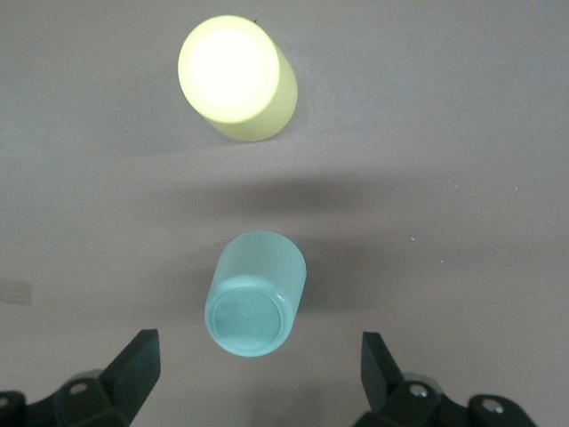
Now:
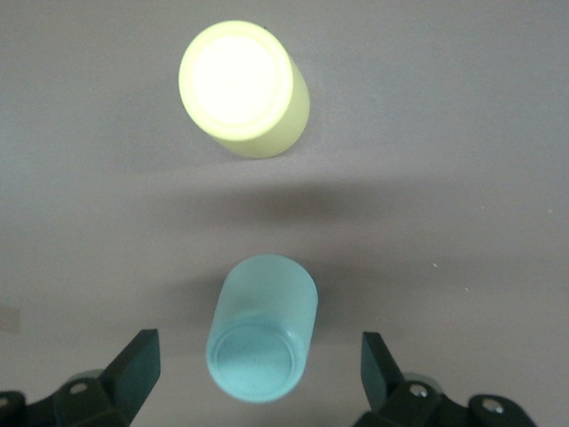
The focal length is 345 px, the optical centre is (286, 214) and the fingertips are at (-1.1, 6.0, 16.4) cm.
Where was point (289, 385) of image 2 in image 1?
[279, 341]
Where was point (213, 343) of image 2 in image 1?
[211, 305]
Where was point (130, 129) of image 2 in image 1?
[132, 114]
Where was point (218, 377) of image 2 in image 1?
[215, 335]
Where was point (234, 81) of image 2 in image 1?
[227, 69]
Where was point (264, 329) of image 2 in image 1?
[256, 292]
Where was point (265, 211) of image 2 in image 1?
[257, 194]
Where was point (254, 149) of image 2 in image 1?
[246, 133]
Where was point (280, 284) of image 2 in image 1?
[271, 255]
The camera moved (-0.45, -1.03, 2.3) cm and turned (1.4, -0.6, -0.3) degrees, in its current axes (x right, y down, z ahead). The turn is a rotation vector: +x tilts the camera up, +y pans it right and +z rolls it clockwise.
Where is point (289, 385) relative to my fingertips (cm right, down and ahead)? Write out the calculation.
In image 1: (279, 341)
Lens distortion: small
Without the rotation = (279, 341) rotated by (-1.4, 0.6, 0.3) degrees = (282, 351)
Parallax in y = 351 − 385 = -34 px
Pixels from centre = 351 − 214 = 137 px
Depth = (focal length × move down − pixels from centre × move ahead) / parallax = (345 × (-1.03) − 137 × 2.3) / (-34) = (-355.35 − 315.1) / (-34) = -670.45 / (-34) = 19.7 cm
Right of the camera = (x − centre x) × depth / focal length = (289 − 286) × 19.7 / 345 = 0.2 cm
Down from the camera = (y − centre y) × depth / focal length = (385 − 214) × 19.7 / 345 = 9.8 cm
Offset = (right, down, depth) − fingertips = (0.2, 9.8, 19.7) − (-1.1, 6.0, 16.4) = (1.3, 3.8, 3.3) cm
Would the fingertips close on that exact spot? no
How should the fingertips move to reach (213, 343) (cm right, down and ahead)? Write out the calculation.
In image 1: (211, 305)
Lens distortion: small
Without the rotation = (211, 305) rotated by (-1.4, 0.6, 0.3) degrees = (214, 313)
Parallax in y = 313 − 343 = -30 px
Pixels from centre = 313 − 214 = 99 px
Depth = (focal length × move down − pixels from centre × move ahead) / parallax = (345 × (-1.03) − 99 × 2.3) / (-30) = (-355.35 − 227.7) / (-30) = -583.05 / (-30) = 19.4 cm
Right of the camera = (x − centre x) × depth / focal length = (213 − 286) × 19.4 / 345 = -4.1 cm
Down from the camera = (y − centre y) × depth / focal length = (343 − 214) × 19.4 / 345 = 7.3 cm
Offset = (right, down, depth) − fingertips = (-4.1, 7.3, 19.4) − (-1.1, 6.0, 16.4) = (-3.0, 1.3, 3.0) cm
Would the fingertips close on that exact spot? no
